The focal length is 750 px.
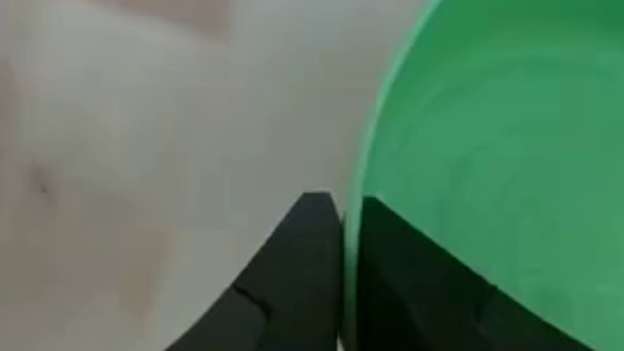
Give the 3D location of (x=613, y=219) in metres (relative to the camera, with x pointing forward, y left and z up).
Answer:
(0.142, -0.056, -0.008)

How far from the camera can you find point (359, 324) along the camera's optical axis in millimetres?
92

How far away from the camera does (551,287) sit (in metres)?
0.139

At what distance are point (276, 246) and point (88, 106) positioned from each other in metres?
0.116

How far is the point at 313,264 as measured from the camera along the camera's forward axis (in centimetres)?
8.2

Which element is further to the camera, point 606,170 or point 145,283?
point 145,283

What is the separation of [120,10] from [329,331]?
0.461 ft

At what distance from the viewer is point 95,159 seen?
0.618ft

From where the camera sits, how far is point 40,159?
187mm

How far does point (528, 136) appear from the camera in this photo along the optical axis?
5.47 inches

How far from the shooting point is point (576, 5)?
0.436ft

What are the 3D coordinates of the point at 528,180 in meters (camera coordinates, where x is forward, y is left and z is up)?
(0.139, -0.040, -0.001)

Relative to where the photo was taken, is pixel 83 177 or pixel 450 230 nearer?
pixel 450 230

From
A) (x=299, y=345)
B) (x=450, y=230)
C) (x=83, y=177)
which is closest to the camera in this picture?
(x=299, y=345)

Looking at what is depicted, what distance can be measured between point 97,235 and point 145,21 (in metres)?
0.056

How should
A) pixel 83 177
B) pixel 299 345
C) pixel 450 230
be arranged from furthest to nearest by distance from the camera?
pixel 83 177 > pixel 450 230 > pixel 299 345

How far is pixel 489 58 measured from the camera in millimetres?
137

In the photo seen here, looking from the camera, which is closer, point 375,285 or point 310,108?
point 375,285

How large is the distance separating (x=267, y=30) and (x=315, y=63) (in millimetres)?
15

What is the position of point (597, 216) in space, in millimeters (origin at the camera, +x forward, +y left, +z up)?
(141, -53, -7)

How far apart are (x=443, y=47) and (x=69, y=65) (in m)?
0.103

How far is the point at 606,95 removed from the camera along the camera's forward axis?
0.141 m
